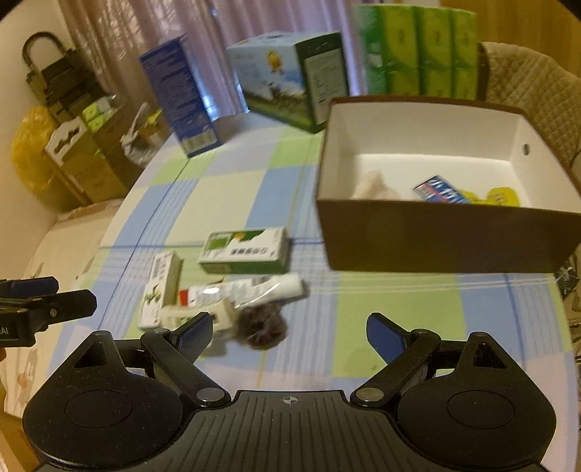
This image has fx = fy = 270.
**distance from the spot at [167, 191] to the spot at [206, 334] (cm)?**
48.8

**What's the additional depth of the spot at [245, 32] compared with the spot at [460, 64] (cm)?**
70.4

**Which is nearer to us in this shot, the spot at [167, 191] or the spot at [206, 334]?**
spot at [206, 334]

